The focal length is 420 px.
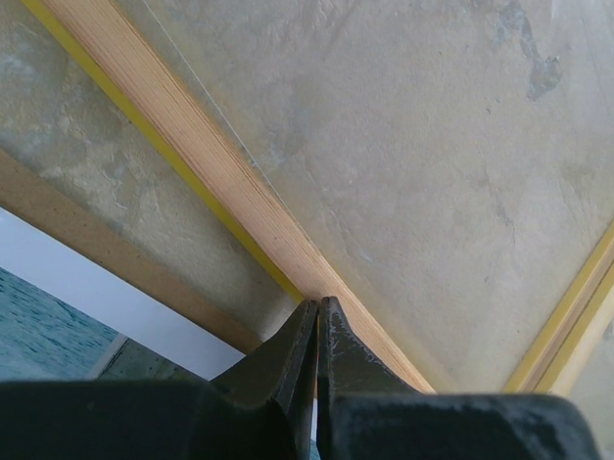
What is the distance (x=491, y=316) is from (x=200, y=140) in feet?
0.551

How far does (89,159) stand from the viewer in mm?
135

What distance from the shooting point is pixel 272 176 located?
0.161 metres

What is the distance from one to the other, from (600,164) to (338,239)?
0.195 meters

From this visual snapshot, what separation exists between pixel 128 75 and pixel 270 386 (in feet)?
0.332

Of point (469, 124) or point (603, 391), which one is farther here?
point (603, 391)

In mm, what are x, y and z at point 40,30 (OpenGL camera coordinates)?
(-77, 57, -128)

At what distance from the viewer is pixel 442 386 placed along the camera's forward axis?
20.0cm

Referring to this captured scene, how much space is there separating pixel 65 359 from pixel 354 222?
0.365ft

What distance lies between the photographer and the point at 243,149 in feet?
0.511

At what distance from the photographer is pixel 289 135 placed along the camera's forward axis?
0.535ft

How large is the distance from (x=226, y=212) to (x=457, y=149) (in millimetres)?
118

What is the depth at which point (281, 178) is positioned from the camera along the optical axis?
6.39 inches

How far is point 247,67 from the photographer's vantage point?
15.6 cm

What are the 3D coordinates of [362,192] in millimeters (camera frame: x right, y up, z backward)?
(24, 16, -177)

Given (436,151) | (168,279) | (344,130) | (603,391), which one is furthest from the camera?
(603,391)

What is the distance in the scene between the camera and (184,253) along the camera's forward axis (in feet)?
0.480

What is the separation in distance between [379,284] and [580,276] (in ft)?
0.490

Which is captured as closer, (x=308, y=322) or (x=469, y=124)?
(x=308, y=322)

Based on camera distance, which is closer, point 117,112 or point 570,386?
point 117,112

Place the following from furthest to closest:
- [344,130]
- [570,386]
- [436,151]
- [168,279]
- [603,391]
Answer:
[603,391] → [570,386] → [436,151] → [344,130] → [168,279]

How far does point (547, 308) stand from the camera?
0.761 feet

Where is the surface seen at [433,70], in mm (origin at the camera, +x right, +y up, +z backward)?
(59, 74, -192)
